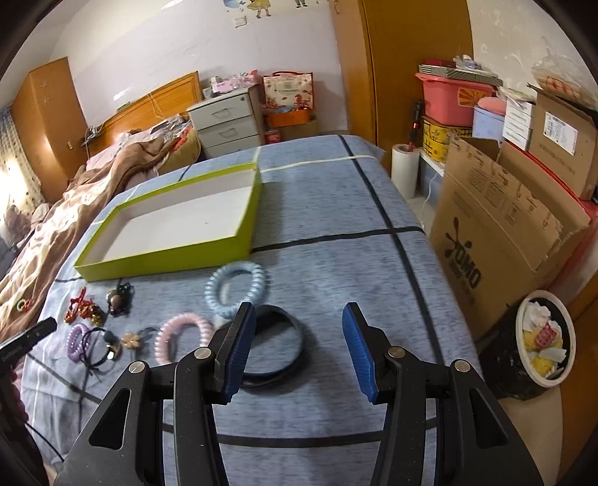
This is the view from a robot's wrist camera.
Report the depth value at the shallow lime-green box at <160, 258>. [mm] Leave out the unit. 195
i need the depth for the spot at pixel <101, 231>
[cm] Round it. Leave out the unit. 27
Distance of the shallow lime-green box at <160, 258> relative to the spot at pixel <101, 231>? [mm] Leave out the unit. 207
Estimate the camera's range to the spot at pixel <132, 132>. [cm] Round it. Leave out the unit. 139
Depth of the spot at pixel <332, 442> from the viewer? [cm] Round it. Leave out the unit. 10
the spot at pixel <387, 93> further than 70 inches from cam No
